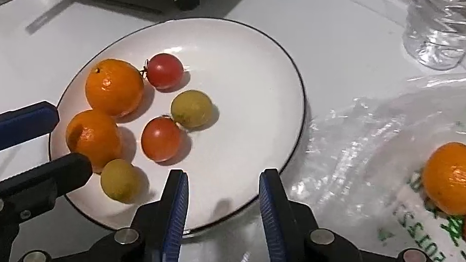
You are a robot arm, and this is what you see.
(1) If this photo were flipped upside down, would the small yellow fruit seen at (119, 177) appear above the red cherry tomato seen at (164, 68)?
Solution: yes
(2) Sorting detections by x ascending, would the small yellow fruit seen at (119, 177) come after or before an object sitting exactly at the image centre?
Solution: before
